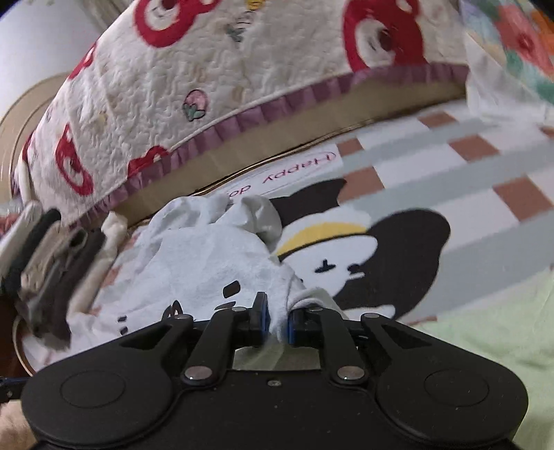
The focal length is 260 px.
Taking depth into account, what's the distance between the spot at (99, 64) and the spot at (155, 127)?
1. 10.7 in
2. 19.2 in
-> 1
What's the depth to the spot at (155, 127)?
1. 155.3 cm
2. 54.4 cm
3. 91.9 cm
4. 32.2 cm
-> 2
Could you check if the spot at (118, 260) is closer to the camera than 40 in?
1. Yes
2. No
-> 1
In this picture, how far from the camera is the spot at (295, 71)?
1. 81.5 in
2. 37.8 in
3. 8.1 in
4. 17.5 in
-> 4
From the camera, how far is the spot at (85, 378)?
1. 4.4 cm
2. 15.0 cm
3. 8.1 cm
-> 1
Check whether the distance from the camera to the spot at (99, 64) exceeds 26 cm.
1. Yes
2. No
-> 1
